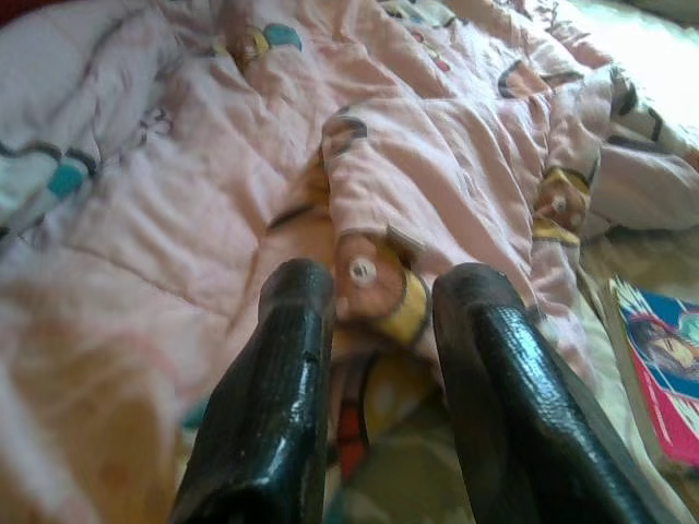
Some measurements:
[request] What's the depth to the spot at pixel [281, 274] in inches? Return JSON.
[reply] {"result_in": 3.8}
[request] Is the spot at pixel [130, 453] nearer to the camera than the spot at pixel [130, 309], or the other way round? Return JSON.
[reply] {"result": "spot at pixel [130, 453]"}
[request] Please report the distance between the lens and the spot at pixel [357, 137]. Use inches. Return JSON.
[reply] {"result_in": 12.4}
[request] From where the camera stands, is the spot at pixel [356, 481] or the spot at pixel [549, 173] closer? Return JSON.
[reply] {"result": "spot at pixel [356, 481]"}
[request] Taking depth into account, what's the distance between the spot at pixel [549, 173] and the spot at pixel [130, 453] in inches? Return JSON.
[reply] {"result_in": 13.6}
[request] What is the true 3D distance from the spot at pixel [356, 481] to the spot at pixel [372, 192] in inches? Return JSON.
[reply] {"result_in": 6.3}
